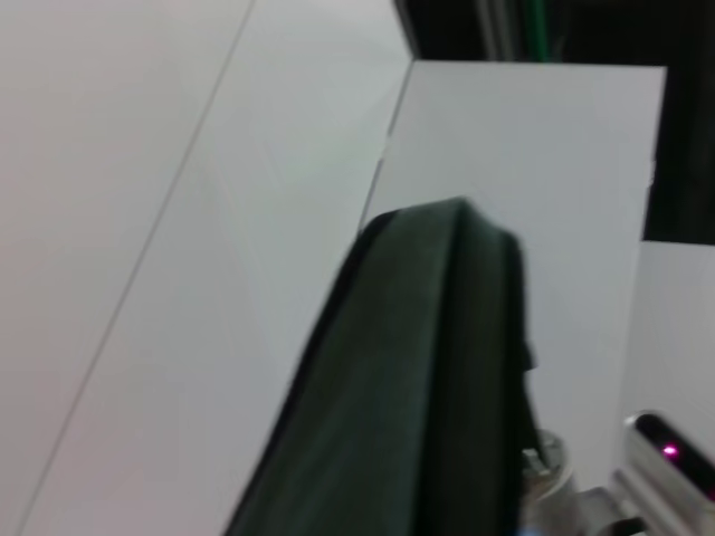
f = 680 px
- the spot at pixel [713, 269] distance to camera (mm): 1403
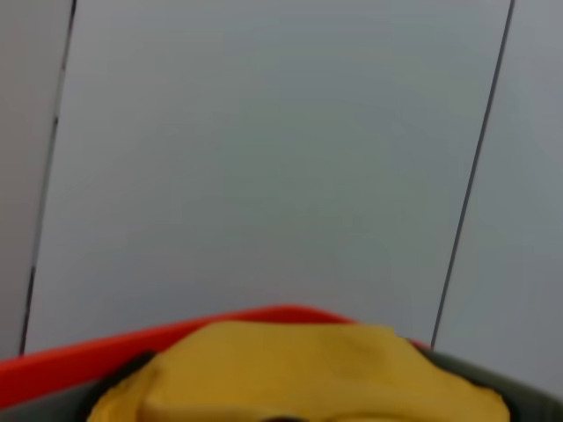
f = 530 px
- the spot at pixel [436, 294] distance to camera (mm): 652
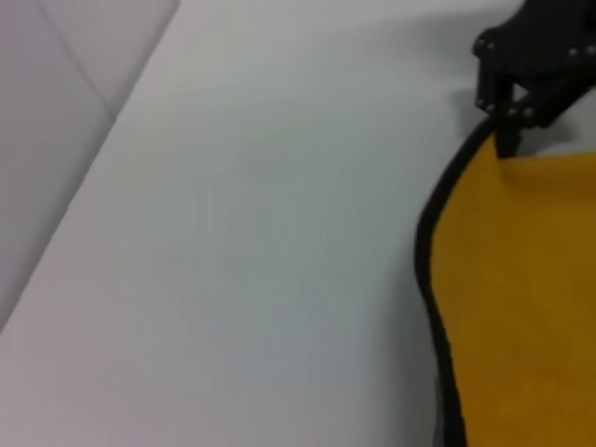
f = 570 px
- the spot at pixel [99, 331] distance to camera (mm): 387
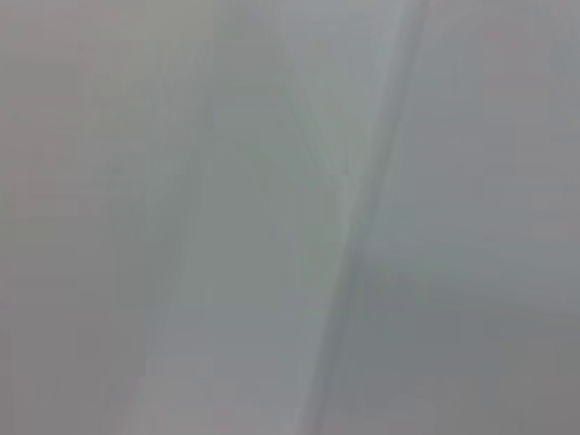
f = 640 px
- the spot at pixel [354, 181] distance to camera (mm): 870
